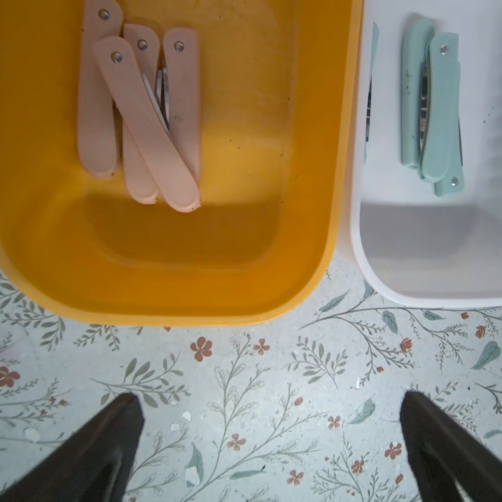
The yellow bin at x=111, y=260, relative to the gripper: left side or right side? Left
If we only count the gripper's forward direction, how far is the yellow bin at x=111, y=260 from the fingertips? 0.102 meters
